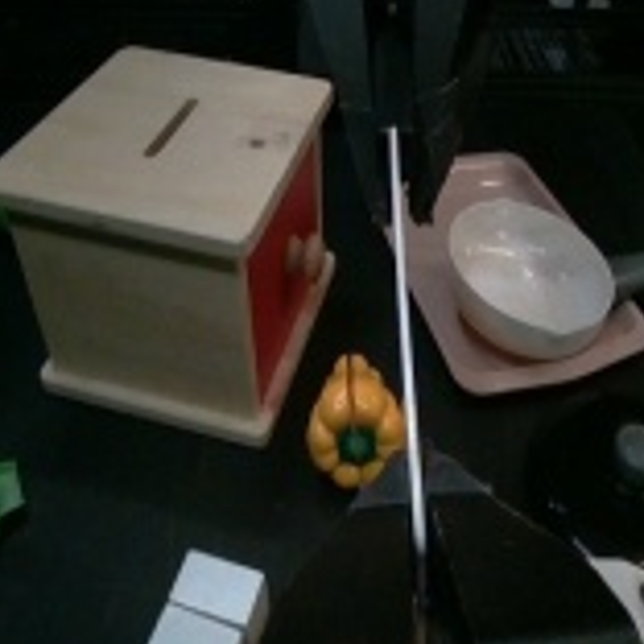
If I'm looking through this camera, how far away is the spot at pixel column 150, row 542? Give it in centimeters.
Approximately 33.4 centimeters
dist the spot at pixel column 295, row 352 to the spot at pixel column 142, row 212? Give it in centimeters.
Approximately 11.8 centimeters
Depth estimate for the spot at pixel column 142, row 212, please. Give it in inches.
Approximately 12.6 inches
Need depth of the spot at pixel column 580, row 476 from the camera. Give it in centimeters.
Approximately 33.3 centimeters
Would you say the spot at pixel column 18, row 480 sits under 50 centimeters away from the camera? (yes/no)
Yes
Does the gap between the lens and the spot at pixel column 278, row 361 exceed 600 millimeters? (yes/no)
No
